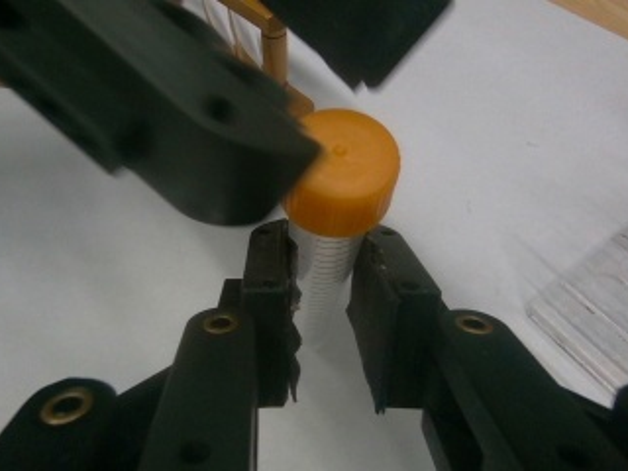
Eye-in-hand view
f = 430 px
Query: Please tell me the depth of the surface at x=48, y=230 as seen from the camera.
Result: Looking through the camera, the surface at x=48, y=230 is about 0.231 meters away.
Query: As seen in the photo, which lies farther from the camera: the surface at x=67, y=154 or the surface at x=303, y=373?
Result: Comparing the surface at x=303, y=373 and the surface at x=67, y=154, the more distant object is the surface at x=67, y=154.
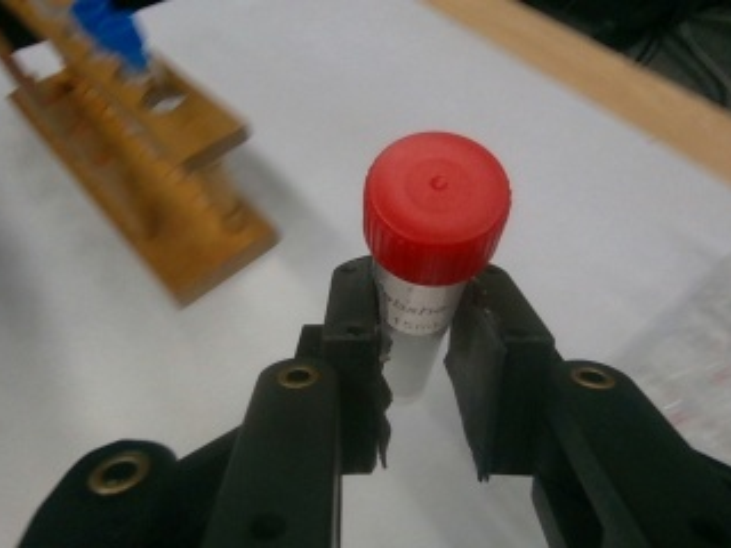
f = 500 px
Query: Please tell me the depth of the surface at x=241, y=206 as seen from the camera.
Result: Looking through the camera, the surface at x=241, y=206 is about 0.284 meters away.
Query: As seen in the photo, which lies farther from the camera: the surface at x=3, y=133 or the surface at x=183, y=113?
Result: Comparing the surface at x=183, y=113 and the surface at x=3, y=133, the more distant object is the surface at x=3, y=133.
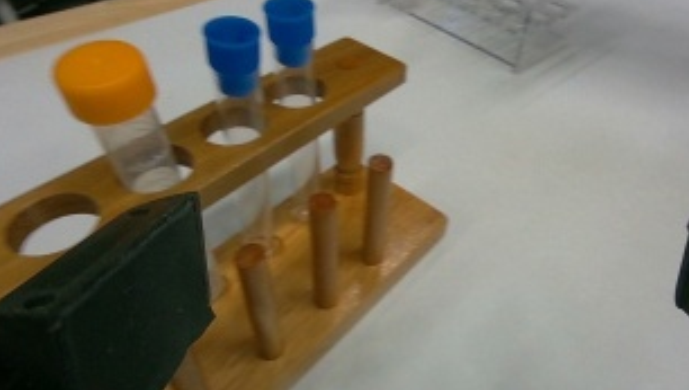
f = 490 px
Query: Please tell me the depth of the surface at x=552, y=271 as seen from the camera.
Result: Looking through the camera, the surface at x=552, y=271 is about 0.231 meters away.
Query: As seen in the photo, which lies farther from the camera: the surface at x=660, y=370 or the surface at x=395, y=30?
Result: Comparing the surface at x=395, y=30 and the surface at x=660, y=370, the more distant object is the surface at x=395, y=30.
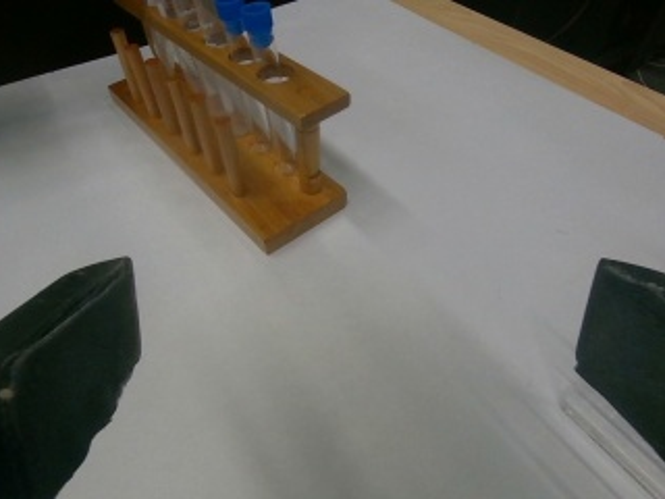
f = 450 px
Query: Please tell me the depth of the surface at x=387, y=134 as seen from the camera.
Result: Looking through the camera, the surface at x=387, y=134 is about 0.365 meters away.
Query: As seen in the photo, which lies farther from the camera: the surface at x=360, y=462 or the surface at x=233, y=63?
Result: Comparing the surface at x=233, y=63 and the surface at x=360, y=462, the more distant object is the surface at x=233, y=63.
